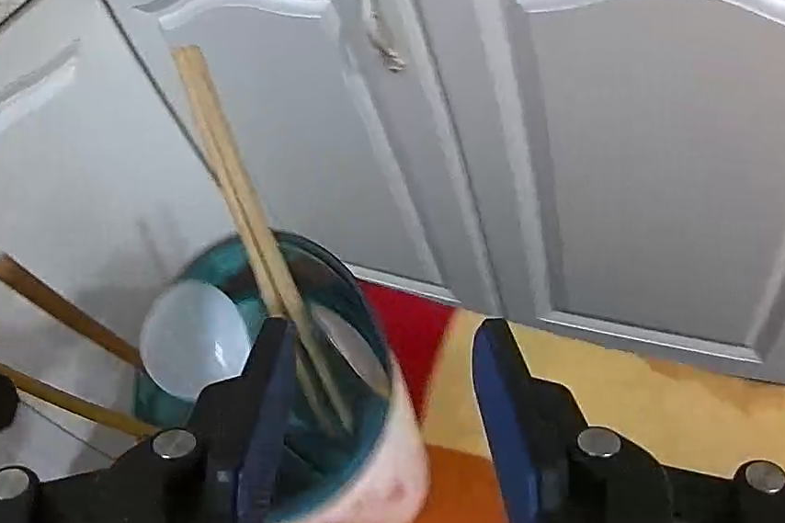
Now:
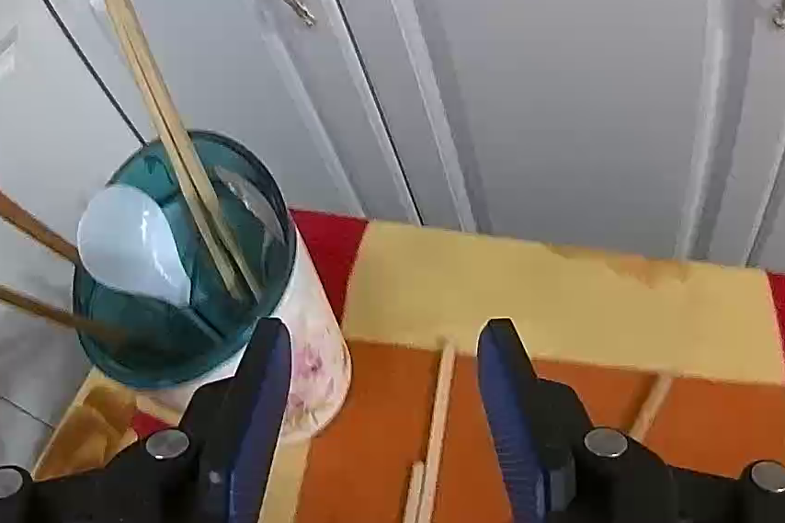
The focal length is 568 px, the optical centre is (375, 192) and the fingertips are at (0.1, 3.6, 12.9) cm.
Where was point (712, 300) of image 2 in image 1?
out of view
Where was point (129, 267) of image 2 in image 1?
[198, 373]
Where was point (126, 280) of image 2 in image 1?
[192, 387]
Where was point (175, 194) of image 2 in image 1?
[251, 290]
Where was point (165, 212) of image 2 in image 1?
[240, 308]
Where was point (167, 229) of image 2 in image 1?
[240, 323]
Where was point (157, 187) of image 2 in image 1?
[233, 285]
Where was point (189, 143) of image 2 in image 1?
[274, 245]
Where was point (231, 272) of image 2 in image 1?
[313, 384]
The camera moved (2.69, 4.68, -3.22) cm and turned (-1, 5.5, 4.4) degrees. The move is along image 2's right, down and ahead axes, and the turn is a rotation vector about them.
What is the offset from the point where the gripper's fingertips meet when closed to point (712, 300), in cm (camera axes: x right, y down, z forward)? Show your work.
Same point in image 1: out of view, so can't triangulate
Depth by eye ≈ 27.5 cm
Right of the camera ≈ 19.0 cm
Down from the camera ≈ 6.0 cm
From the fingertips = (right, down, depth) - fingertips = (19.0, 6.0, 27.5) - (0.1, 3.6, 12.9) = (18.9, 2.4, 14.6) cm
Between the fingers? no
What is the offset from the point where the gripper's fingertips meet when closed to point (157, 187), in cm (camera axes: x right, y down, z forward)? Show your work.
Same point in image 1: (233, 285)
Lens distortion: small
Without the rotation = (233, 285) rotated by (1, -5.5, -4.4) degrees = (182, 290)
Disparity in y = 290 - 187 = 103 px
Pixels from centre = 290 - 192 = 98 px
Depth = (focal length · move down - pixels from centre · move ahead) / disparity = (568 · 4.68 - 98 · (-3.22)) / 103 = (2658.24 - (-315.56)) / 103 = 2973.8 / 103 = 28.9 cm
Right of the camera ≈ -11.7 cm
Down from the camera ≈ -0.3 cm
From the fingertips = (right, down, depth) - fingertips = (-11.7, -0.3, 28.9) - (0.1, 3.6, 12.9) = (-11.8, -3.9, 16.0) cm
Between the fingers? no
